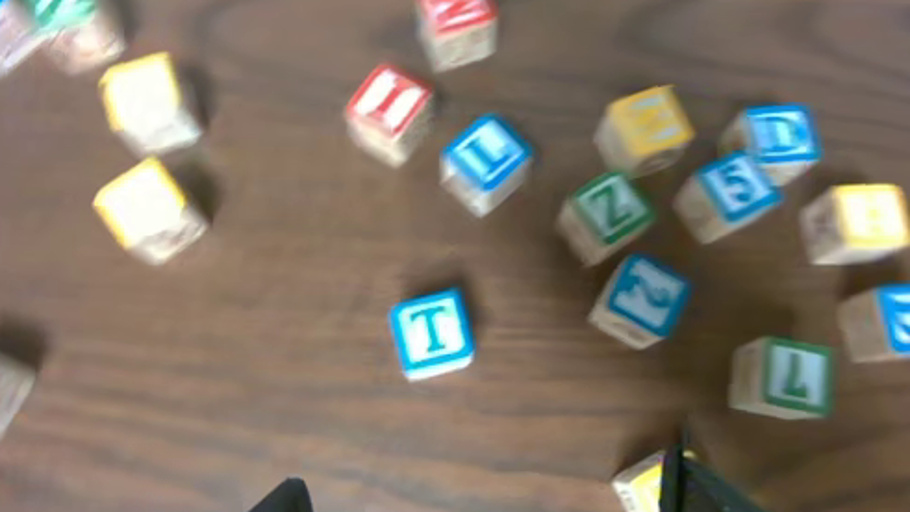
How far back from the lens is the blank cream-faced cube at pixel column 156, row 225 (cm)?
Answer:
26.5 centimetres.
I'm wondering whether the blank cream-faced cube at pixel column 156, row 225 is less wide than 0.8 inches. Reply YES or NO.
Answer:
NO.
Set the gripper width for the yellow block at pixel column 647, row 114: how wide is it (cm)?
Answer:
3.3 centimetres.
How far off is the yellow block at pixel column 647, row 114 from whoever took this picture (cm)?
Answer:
28.4 centimetres.
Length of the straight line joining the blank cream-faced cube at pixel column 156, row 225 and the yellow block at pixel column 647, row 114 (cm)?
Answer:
23.0 centimetres.
